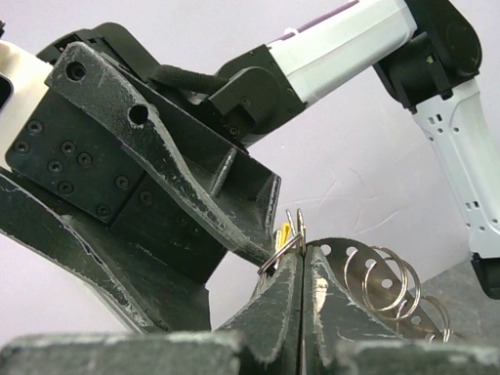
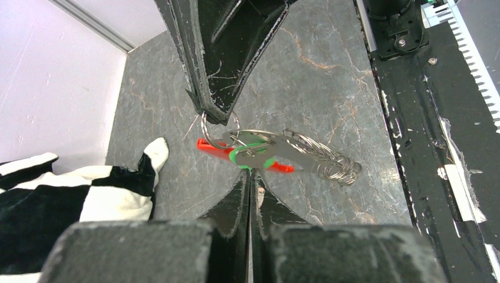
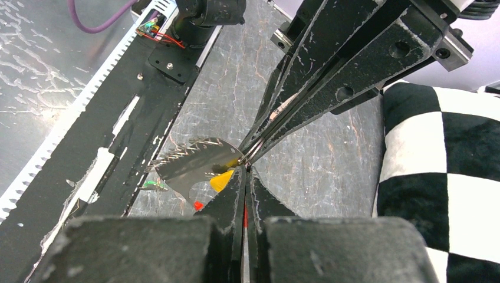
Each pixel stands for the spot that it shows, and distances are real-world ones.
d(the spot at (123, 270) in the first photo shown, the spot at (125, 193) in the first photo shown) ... 5.3 centimeters
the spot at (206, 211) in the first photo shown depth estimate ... 13.7 centimeters
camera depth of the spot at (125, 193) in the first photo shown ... 19.5 centimeters
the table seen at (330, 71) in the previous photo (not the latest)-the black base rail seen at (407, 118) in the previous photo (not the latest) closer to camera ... the black base rail
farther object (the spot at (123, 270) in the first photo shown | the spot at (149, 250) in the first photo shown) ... the spot at (149, 250) in the first photo shown
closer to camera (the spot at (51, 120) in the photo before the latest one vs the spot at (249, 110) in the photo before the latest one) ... the spot at (249, 110) in the photo before the latest one
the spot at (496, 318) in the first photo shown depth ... 56.6 centimeters
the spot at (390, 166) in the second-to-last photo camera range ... 35.9 centimeters
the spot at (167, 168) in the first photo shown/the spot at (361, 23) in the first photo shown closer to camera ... the spot at (167, 168) in the first photo shown
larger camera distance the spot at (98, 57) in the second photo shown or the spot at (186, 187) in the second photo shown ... the spot at (98, 57) in the second photo shown
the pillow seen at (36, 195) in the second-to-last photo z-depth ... 44.5 centimeters
